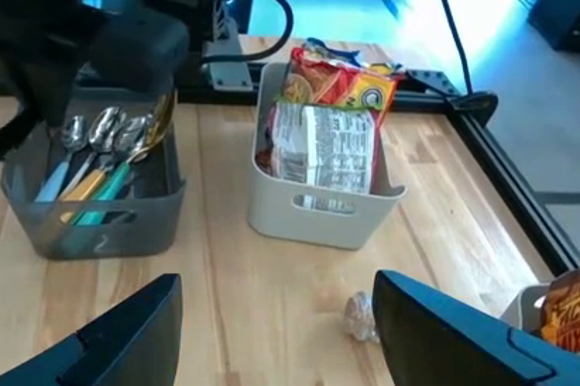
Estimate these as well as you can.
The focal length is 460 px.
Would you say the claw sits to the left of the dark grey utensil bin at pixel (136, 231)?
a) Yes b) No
b
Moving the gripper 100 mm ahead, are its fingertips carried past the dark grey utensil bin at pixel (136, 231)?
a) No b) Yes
a
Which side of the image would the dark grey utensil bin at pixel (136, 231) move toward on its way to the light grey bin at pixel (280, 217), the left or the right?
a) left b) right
b
